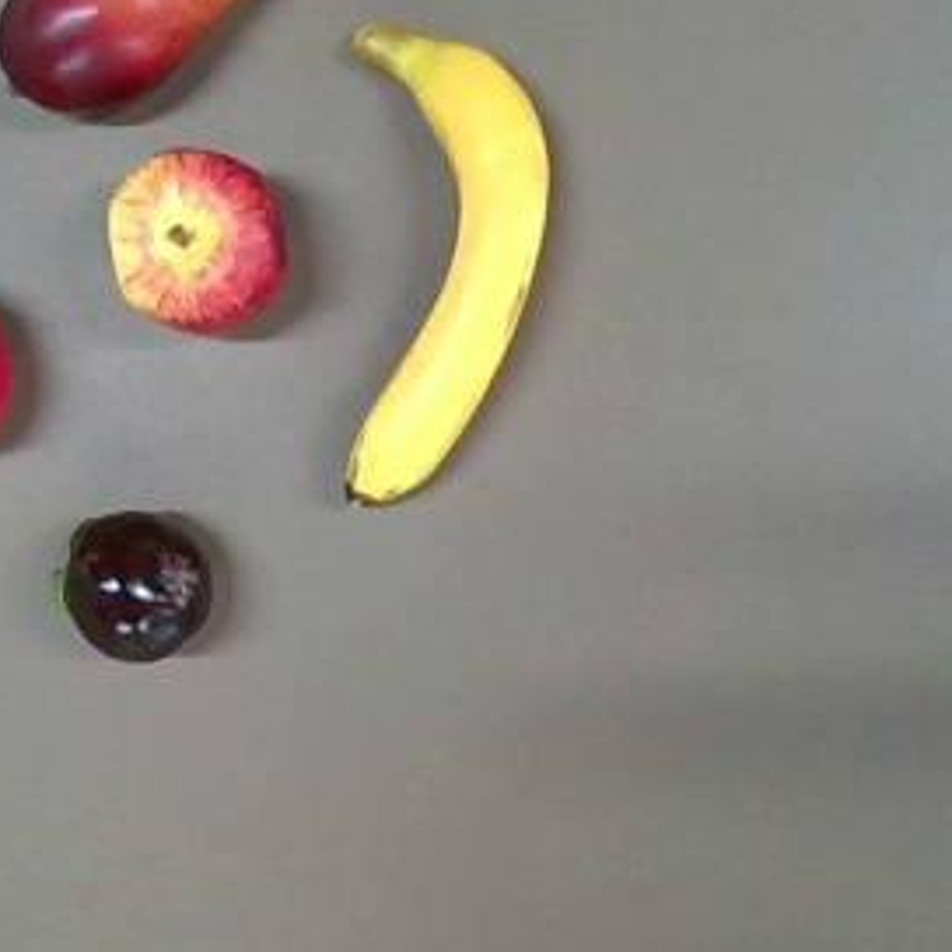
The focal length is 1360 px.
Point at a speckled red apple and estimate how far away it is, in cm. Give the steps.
Position in the image: (197, 250)
Opposite edges: (197, 148), (197, 330)
Apparent span = 330 − 148 = 182 px
Real span ≈ 6.7 cm
Distance from the camera = focal length × real span / apparent span = 1360 × 6.7 / 182 = 50.1 cm
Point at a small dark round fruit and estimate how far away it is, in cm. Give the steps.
Position in the image: (134, 579)
Opposite edges: (80, 528), (186, 634)
Apparent span = √((186 − 80)² + (634 − 528)²) = 150 px
Real span ≈ 6.0 cm
Distance from the camera = focal length × real span / apparent span = 1360 × 6.0 / 150 = 54.4 cm
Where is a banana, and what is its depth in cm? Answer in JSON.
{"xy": [477, 110], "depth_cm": 52.0}
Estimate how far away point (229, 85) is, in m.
0.559
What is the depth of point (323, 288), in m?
0.566
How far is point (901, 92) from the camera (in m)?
0.541
